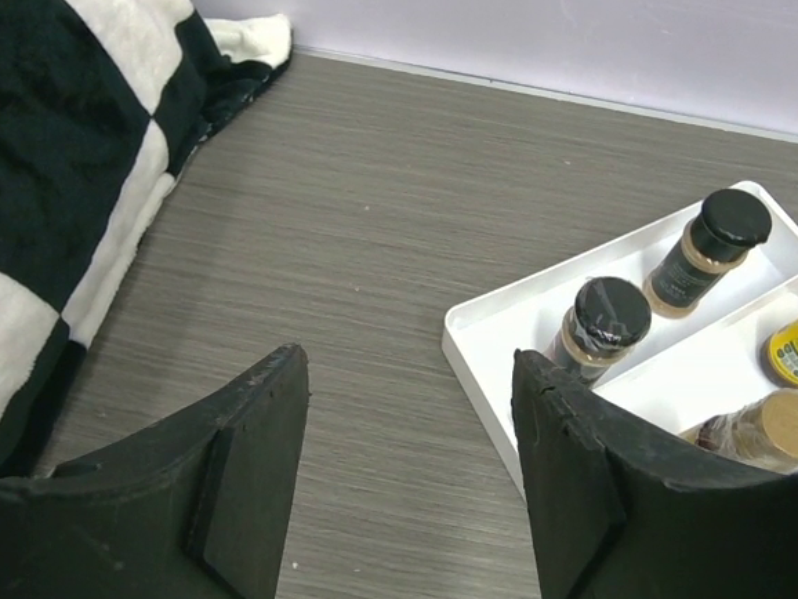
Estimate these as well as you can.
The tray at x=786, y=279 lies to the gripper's right.
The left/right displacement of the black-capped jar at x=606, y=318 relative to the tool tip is 10.1 centimeters to the right.
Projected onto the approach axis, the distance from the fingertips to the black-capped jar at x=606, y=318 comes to 10.7 centimeters.
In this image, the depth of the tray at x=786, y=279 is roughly 45.0 centimeters.
